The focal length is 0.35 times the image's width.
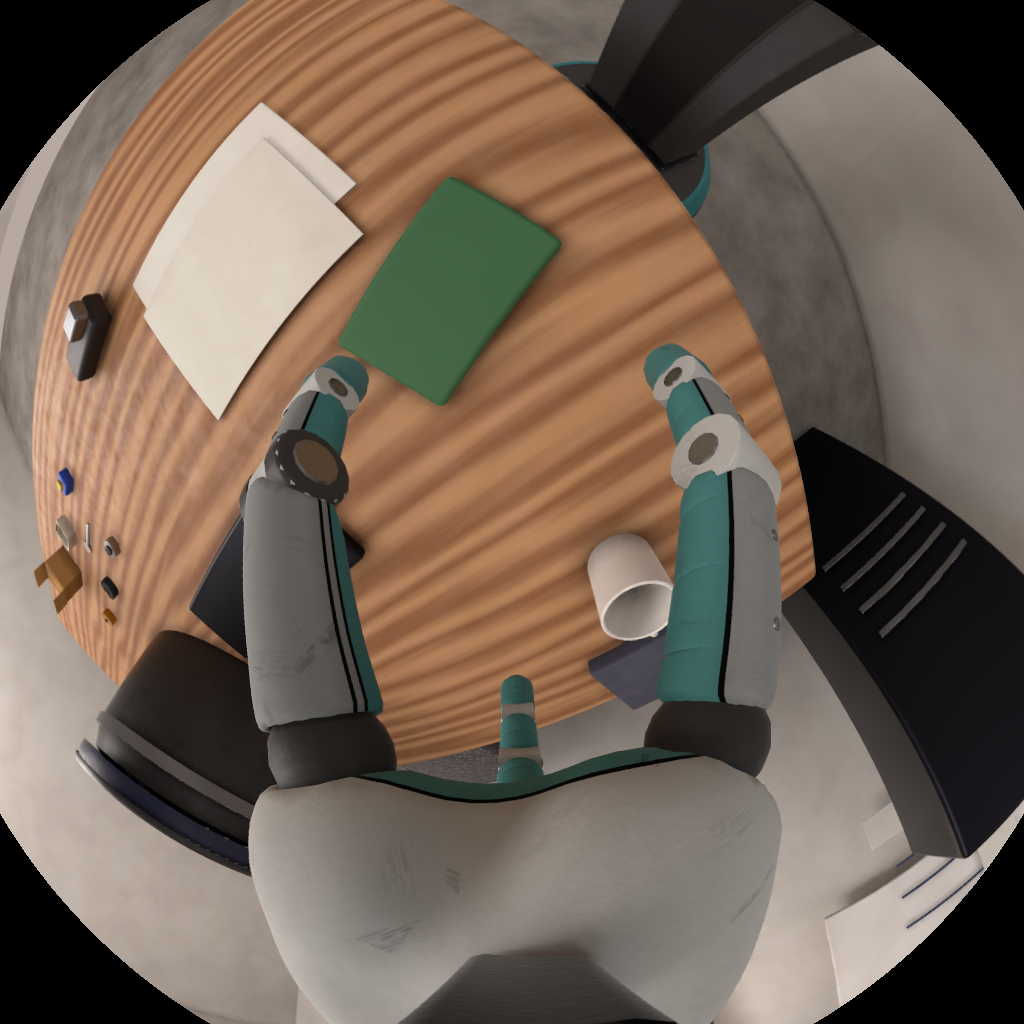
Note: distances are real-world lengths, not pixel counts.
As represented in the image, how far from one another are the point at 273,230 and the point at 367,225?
0.364 ft

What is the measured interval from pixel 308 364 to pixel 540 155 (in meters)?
0.316

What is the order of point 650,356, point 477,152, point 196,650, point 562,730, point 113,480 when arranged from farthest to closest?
point 562,730
point 196,650
point 113,480
point 477,152
point 650,356

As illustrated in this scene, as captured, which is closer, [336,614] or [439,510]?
[336,614]

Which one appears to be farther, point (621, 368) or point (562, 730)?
point (562, 730)

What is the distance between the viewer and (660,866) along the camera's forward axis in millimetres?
18

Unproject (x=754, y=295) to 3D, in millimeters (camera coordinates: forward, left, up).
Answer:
(866, -827, 738)

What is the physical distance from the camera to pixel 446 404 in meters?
0.343

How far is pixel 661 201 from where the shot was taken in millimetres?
237

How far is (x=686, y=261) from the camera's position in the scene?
267 millimetres

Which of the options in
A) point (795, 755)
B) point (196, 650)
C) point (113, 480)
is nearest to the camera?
point (113, 480)

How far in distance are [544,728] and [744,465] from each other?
2.267 meters

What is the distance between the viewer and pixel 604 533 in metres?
0.419

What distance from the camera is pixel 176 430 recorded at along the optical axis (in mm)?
333

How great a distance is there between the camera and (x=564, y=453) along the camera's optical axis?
0.370 meters

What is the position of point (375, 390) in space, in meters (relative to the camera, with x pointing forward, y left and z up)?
(0.332, 0.139, 0.124)

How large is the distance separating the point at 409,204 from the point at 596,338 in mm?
228

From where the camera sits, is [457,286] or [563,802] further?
[457,286]

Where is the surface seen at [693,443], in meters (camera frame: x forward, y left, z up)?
(0.063, -0.036, 0.013)

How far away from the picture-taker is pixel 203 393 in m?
0.309

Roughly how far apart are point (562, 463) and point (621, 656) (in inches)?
12.58

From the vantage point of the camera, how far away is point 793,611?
94.1 cm

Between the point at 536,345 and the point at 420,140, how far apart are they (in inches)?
10.05
